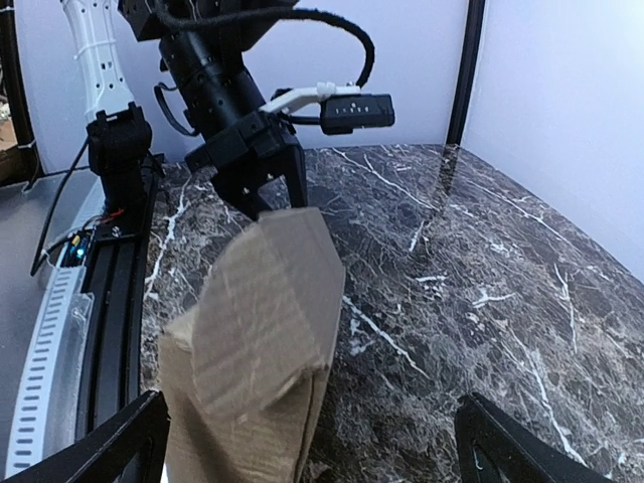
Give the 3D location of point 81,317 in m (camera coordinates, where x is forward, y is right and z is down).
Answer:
(0.294, -0.237, 0.077)

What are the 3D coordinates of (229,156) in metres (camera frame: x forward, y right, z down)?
(0.214, -0.053, -0.055)

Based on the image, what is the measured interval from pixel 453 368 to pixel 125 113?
0.477 m

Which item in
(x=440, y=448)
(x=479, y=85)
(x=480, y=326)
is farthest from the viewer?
(x=479, y=85)

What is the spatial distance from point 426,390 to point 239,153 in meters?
0.237

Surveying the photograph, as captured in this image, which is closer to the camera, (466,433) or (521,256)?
(466,433)

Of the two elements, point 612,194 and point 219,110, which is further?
point 612,194

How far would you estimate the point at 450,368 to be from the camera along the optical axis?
0.925ft

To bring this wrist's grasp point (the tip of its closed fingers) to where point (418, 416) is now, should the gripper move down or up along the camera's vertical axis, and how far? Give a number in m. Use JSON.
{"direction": "down", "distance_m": 0.087}

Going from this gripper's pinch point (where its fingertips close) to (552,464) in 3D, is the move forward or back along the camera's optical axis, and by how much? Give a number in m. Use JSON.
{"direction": "back", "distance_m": 0.043}

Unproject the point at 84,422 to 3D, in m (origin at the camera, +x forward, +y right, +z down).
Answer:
(0.210, -0.184, 0.145)

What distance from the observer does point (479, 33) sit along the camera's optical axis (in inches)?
26.94

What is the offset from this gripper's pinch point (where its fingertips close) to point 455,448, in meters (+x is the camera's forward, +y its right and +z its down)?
(0.125, 0.110, 0.107)

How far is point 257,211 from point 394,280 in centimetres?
19.1

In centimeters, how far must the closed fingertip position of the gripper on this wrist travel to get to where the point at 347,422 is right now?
17.2

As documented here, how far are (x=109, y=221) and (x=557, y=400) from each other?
57.3 centimetres

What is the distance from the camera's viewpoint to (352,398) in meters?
0.258

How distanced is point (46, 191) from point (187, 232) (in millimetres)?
356

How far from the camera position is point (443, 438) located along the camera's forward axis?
0.227 m

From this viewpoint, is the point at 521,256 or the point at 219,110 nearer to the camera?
the point at 219,110

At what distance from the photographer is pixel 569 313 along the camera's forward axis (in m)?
0.337

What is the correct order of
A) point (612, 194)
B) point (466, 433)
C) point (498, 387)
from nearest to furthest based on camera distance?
1. point (466, 433)
2. point (498, 387)
3. point (612, 194)

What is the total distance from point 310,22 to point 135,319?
0.618 m

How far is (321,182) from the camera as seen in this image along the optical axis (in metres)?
0.571

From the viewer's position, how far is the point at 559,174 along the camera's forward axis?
56.7 cm

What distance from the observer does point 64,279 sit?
337 millimetres

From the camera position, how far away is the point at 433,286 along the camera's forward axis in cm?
37.2
